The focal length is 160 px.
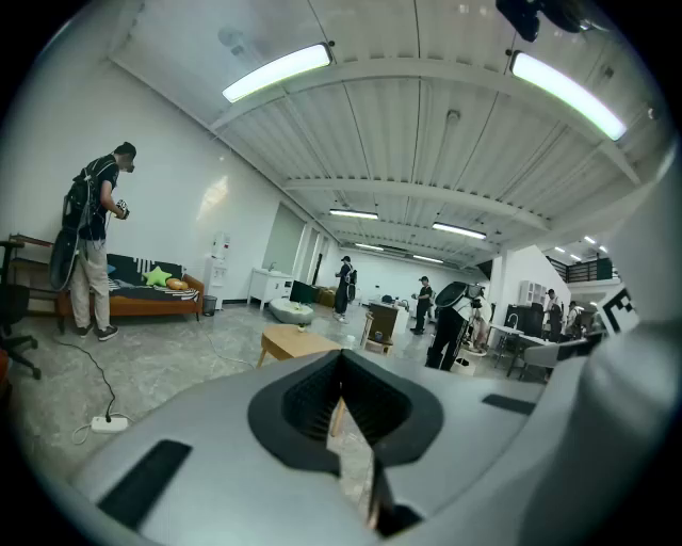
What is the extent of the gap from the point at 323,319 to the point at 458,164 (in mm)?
3771

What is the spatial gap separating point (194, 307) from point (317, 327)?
2021mm

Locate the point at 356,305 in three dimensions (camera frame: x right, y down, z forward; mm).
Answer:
(599, 1181, 5632)

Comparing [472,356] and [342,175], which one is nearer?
[472,356]

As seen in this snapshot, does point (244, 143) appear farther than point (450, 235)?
No

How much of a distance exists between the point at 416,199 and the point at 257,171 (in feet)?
10.372

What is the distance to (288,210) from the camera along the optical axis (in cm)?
387.3

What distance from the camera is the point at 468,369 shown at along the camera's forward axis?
5.654 ft

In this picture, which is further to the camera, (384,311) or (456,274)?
(456,274)

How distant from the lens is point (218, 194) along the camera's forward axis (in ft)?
6.786

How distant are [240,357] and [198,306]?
0.911m

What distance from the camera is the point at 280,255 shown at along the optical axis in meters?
4.006

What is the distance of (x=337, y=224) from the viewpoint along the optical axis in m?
5.093

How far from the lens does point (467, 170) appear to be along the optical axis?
1620mm

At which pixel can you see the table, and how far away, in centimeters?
[296, 344], 114.6 centimeters

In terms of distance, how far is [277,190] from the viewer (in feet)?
10.752

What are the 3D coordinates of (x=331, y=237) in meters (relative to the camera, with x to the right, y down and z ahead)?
(-0.281, -1.280, 5.709)

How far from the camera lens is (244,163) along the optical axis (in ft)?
7.558
